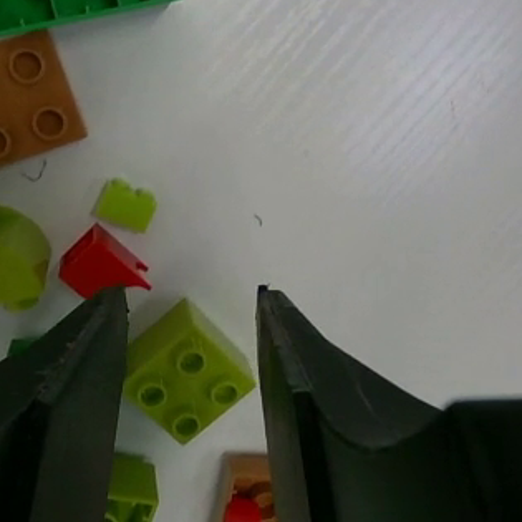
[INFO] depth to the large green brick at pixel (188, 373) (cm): 20
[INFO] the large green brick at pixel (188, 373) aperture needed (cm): 4
